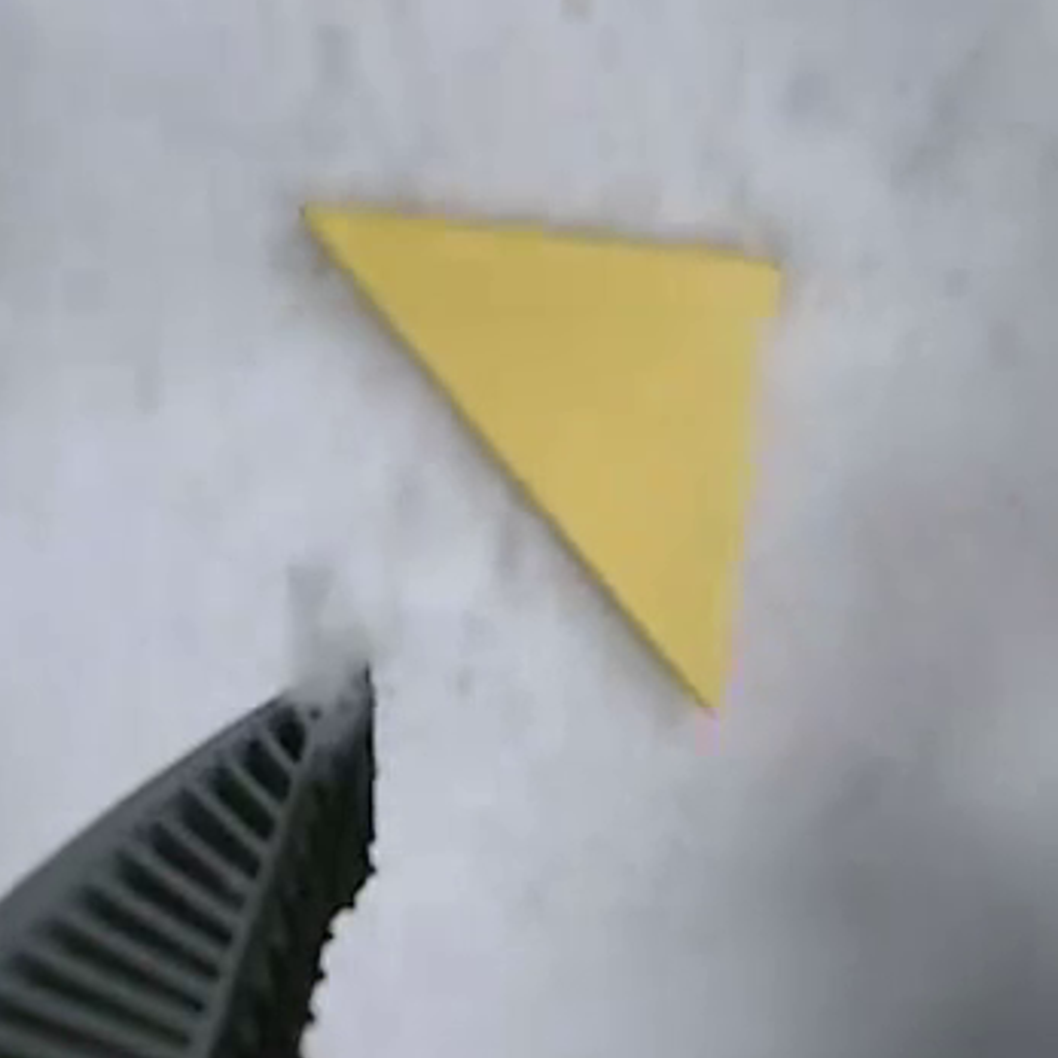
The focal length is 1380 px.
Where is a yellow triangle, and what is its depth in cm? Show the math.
Position in the image: (596, 358)
Opposite edges: (505, 462), (750, 261)
Apparent size = sqrt((750 - 505)**2 + (462 - 261)**2) = 317 px
Physical size ~ 4.4 cm
Distance = focal length * physical size / apparent size = 1380 * 4.4 / 317 = 19.2 cm
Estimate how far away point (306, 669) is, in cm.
20.7
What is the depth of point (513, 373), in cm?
19.4
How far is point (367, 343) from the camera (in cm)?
19.8
